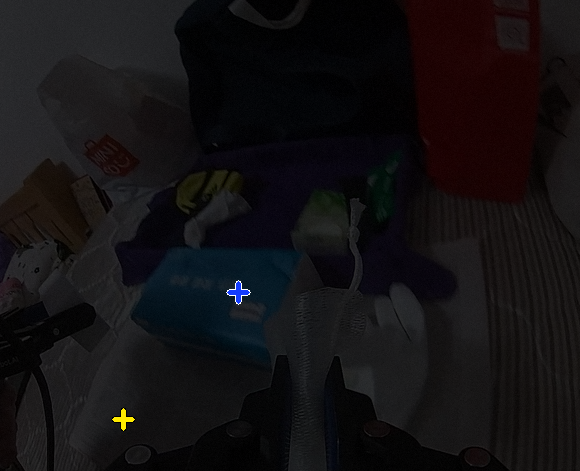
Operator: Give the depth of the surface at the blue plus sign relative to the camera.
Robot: 24.0 cm.
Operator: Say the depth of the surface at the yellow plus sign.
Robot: 25.1 cm.
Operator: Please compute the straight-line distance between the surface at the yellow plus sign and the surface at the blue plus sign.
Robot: 18.3 cm.
